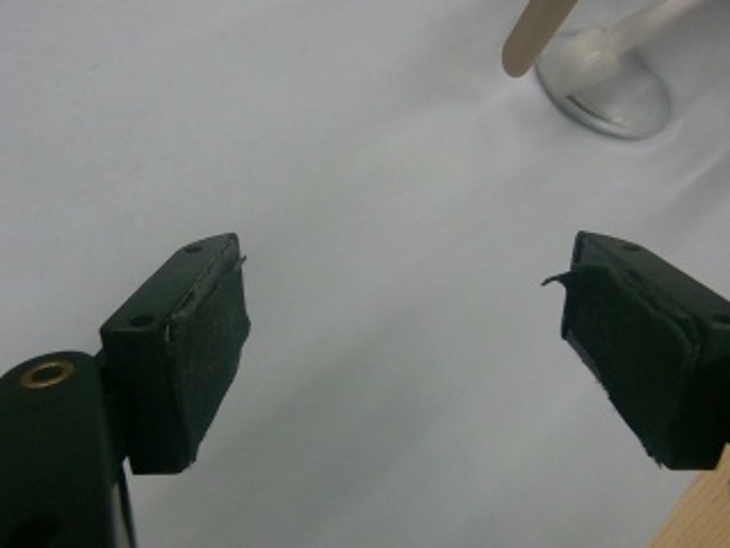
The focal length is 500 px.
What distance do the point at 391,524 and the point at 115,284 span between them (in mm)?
119

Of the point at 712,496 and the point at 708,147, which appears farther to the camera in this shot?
the point at 708,147

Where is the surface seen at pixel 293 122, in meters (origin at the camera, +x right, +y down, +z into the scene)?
(-0.030, -0.064, 0.209)

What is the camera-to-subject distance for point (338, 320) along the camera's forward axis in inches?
7.00

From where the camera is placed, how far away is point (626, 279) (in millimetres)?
84

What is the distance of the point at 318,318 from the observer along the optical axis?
17.7cm

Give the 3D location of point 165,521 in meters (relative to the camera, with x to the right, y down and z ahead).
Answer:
(-0.057, 0.071, 0.142)

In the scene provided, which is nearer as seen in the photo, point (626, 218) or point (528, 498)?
point (528, 498)

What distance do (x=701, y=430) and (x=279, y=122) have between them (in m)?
0.18

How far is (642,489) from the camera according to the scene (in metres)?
0.17

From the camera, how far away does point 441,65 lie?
0.24 m

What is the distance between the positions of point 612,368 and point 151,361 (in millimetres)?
76

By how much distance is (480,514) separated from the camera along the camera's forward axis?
6.27 inches

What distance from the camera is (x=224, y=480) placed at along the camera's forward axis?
5.89 inches

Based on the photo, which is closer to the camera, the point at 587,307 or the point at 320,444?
the point at 587,307

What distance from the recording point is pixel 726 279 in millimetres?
218

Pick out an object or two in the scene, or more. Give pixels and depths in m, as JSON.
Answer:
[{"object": "pale stick", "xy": [534, 35], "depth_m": 0.197}]
